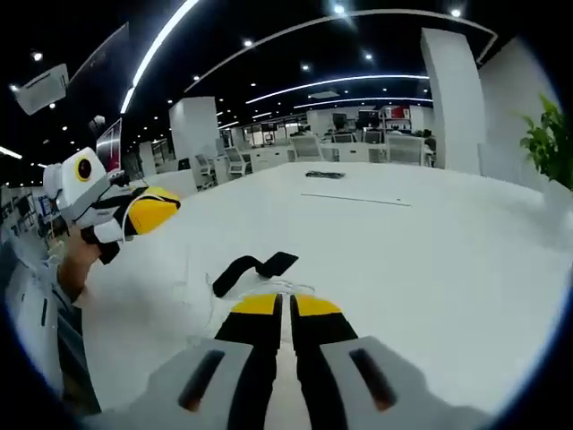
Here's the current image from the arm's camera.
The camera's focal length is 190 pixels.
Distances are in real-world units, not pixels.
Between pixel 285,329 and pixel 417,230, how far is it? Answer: 29.3 centimetres
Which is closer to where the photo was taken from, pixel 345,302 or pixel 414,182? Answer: pixel 345,302
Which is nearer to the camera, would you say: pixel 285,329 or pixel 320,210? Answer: pixel 285,329
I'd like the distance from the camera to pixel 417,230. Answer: 28.8 centimetres
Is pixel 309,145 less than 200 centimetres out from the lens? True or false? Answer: false
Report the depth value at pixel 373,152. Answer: 224.7 centimetres
